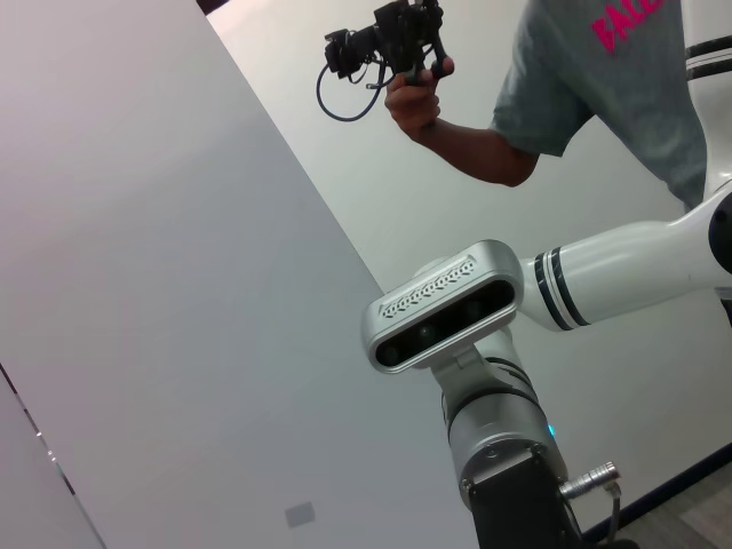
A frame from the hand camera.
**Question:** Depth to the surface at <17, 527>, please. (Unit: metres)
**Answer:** Roughly 0.737 metres.

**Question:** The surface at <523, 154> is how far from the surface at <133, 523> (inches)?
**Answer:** The distance is about 27.3 inches.

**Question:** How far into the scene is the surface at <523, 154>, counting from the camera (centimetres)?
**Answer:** 99.0 centimetres from the camera.

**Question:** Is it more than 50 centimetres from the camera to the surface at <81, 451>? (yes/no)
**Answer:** Yes.

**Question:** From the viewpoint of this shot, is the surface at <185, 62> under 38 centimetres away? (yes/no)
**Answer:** No.

